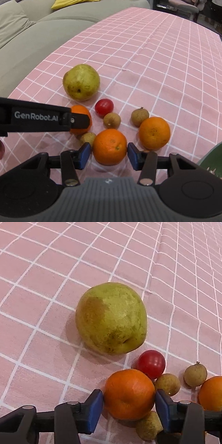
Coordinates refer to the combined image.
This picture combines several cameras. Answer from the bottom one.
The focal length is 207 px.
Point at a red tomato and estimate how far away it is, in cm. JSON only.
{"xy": [151, 363], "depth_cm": 19.6}
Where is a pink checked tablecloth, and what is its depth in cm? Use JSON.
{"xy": [18, 298], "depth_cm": 18.5}
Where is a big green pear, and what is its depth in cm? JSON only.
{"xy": [111, 318], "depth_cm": 15.6}
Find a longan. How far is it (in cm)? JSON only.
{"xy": [149, 425], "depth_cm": 16.6}
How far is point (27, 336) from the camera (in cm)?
17.4
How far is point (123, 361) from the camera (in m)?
0.207
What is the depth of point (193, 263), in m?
0.376
